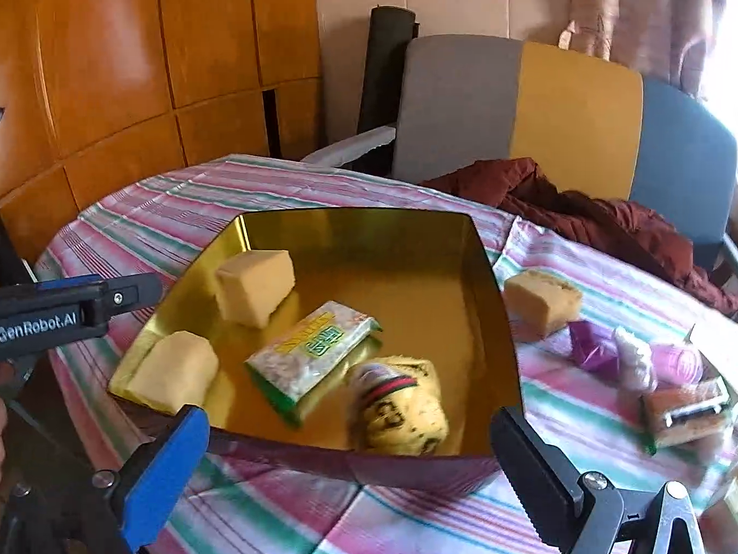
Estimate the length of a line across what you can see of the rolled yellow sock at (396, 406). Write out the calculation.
Physical size ≈ 5.2 cm
Endpoints: (351, 406), (442, 406)
Apparent size = 442 - 351 = 91 px
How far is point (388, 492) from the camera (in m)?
0.19
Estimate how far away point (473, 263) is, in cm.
32.3
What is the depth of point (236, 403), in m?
0.25
